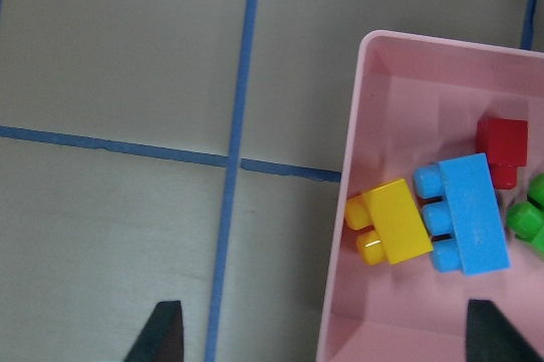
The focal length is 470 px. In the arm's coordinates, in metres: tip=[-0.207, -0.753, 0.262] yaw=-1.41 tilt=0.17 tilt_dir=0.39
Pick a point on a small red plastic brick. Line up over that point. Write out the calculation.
Small red plastic brick: at (502, 137)
Where the gripper would land: (320, 220)
Offset right in the picture ≈ 0.149 m
Offset up in the picture ≈ 0.069 m
Picture right, in the arm's axes = (cos(yaw), sin(yaw)) = (cos(-1.41), sin(-1.41)) = (0.160, -0.987)
Picture up, in the arm's axes = (-sin(yaw), cos(yaw)) = (0.987, 0.160)
Move = offset right * picture right + offset up * picture up = 0.149 * (0.160, -0.987) + 0.069 * (0.987, 0.160) = (0.092, -0.136) m
New position = tip + move = (-0.207, -0.753) + (0.092, -0.136) = (-0.115, -0.889) m
Length of the move = sqrt(0.092^2 + (-0.136)^2) = 0.164 m
Already lined up (within 0.02 m)? 0.164 >= 0.02, so no
